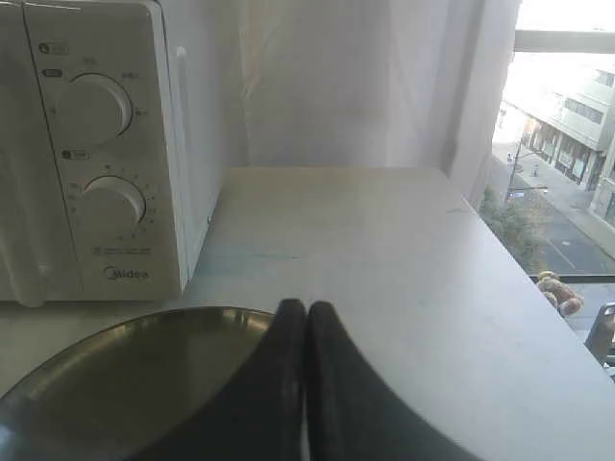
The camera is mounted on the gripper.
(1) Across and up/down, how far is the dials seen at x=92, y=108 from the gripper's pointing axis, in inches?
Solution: 5.7 in to the left and 0.9 in up
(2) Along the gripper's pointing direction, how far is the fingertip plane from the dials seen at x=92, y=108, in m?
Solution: ~0.233 m
